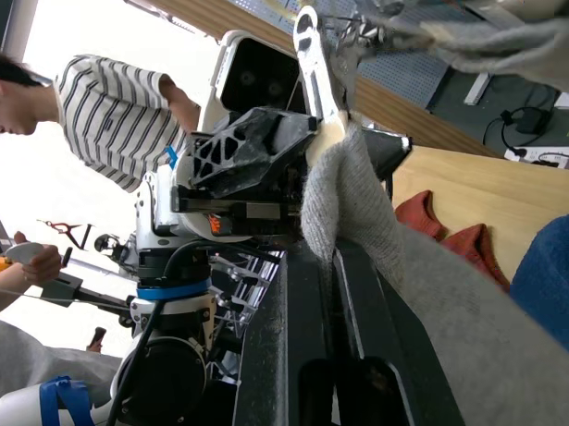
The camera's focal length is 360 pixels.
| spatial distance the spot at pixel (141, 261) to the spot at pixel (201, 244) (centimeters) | 5 |
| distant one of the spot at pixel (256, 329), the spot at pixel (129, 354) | spot at pixel (129, 354) |
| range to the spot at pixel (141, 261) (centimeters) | 28 |
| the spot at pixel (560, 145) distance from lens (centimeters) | 104 |
